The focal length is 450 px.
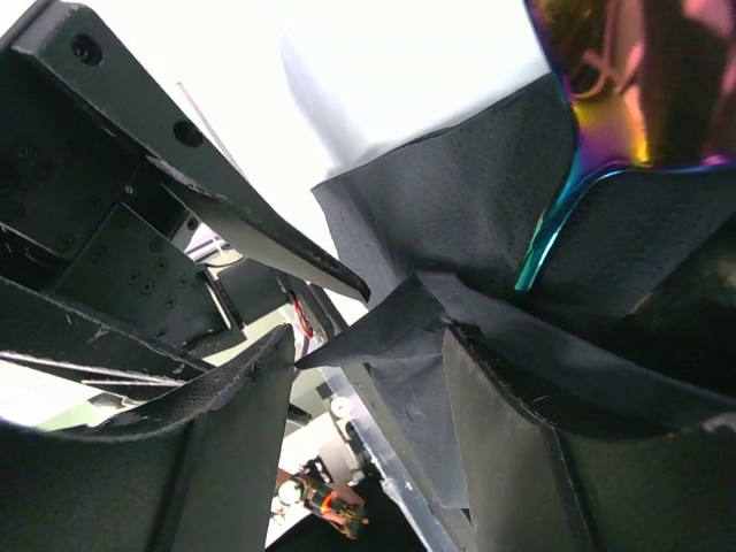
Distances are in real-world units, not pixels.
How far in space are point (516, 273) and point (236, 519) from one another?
0.078 meters

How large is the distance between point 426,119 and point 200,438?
85mm

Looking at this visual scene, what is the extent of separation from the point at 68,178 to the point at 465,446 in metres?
0.132

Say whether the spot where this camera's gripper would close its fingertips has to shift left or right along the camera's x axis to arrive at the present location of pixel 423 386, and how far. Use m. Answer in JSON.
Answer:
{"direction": "right", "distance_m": 0.022}

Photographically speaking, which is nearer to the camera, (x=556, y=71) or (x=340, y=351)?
(x=556, y=71)

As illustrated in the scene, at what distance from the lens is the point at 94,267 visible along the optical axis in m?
0.132

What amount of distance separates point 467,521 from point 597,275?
291 mm

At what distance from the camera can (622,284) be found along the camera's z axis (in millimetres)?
78

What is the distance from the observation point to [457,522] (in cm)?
34.5

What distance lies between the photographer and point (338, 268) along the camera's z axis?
17.1cm

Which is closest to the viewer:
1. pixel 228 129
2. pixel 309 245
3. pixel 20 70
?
pixel 20 70

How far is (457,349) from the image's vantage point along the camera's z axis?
0.125 metres

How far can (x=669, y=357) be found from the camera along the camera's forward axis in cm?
7.6

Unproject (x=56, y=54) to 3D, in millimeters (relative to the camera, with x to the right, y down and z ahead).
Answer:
(-86, -61, 121)

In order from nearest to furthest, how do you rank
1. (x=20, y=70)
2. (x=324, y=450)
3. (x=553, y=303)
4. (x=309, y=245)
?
(x=553, y=303)
(x=20, y=70)
(x=309, y=245)
(x=324, y=450)

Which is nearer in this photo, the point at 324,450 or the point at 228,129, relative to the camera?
the point at 228,129

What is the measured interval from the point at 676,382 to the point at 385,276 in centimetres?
12.9

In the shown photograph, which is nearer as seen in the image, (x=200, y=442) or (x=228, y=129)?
(x=200, y=442)

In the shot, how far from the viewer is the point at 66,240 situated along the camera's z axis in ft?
0.415

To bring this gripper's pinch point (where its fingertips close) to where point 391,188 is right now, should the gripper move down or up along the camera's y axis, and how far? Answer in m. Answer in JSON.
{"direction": "up", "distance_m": 0.046}

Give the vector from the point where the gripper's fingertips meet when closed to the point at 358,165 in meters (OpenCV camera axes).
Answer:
(-0.004, -0.059, 0.016)

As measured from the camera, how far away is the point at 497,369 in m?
0.100

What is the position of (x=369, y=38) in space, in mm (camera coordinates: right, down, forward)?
(-1, -61, 112)

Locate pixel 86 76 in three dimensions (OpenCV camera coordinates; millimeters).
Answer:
(-82, -58, 126)

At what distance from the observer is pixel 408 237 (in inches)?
5.87

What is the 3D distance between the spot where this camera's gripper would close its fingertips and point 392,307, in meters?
0.011
